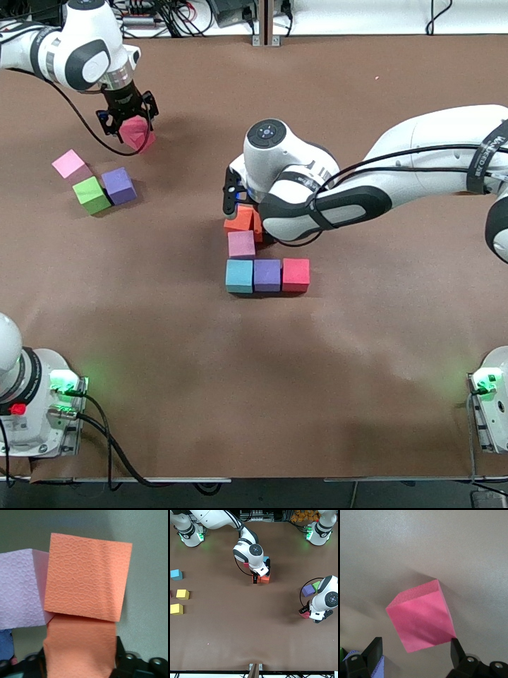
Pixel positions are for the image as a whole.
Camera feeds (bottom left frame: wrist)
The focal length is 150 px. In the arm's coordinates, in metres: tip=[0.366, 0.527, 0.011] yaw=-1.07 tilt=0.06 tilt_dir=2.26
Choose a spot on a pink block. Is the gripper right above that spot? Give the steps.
Pink block: at (7, 590)
Spot straight below the gripper: (84, 641)
Offset right in the picture ~ -0.050 m
Offset up in the picture ~ 0.066 m
Picture right, in the arm's axes = (cos(yaw), sin(yaw)) = (cos(-1.07), sin(-1.07)) = (0.480, -0.877)
Picture up, in the arm's axes = (-sin(yaw), cos(yaw)) = (0.877, 0.480)
Move = offset right * picture right + offset up * picture up = -0.050 * (0.480, -0.877) + 0.066 * (0.877, 0.480) = (0.034, 0.076) m
Goal = tip + move = (0.366, 0.527) + (0.034, 0.076) = (0.400, 0.603) m
Length of the move = sqrt(0.034**2 + 0.076**2) = 0.083 m
Lined up (within 0.02 m)? 0.083 >= 0.02, so no
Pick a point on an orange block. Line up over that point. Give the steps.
Orange block: at (80, 648)
Spot straight below the gripper: (84, 641)
Offset right in the picture ~ 0.003 m
Offset up in the picture ~ 0.019 m (as if seen from straight overhead; perspective puts the point's pixel below the landing spot)
Picture right, in the arm's axes = (cos(yaw), sin(yaw)) = (cos(-1.07), sin(-1.07)) = (0.480, -0.877)
Picture up, in the arm's axes = (-sin(yaw), cos(yaw)) = (0.877, 0.480)
Move = offset right * picture right + offset up * picture up = 0.003 * (0.480, -0.877) + 0.019 * (0.877, 0.480) = (0.018, 0.006) m
Goal = tip + move = (0.366, 0.527) + (0.018, 0.006) = (0.384, 0.533) m
Length of the move = sqrt(0.018**2 + 0.006**2) = 0.019 m
Lined up to begin with (within 0.02 m)? 0.019 < 0.02, so yes
